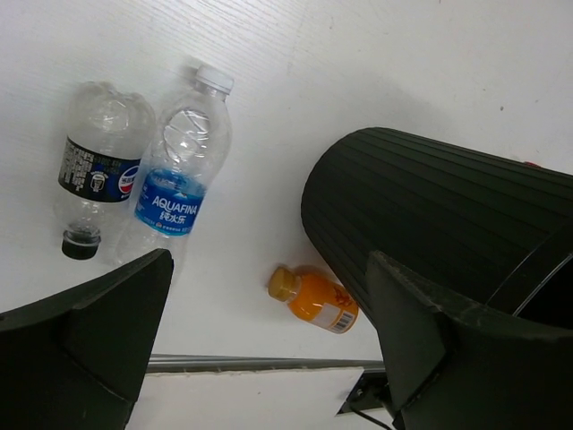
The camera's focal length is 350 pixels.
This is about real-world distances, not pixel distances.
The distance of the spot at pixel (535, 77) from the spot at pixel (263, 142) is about 42 centimeters.
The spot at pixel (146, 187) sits 31 centimeters from the camera.
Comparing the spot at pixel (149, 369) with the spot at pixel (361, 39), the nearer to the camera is the spot at pixel (361, 39).
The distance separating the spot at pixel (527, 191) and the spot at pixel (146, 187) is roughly 29 centimeters.
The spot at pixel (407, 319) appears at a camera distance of 10 centimeters.
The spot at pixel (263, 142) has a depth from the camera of 38 centimeters.
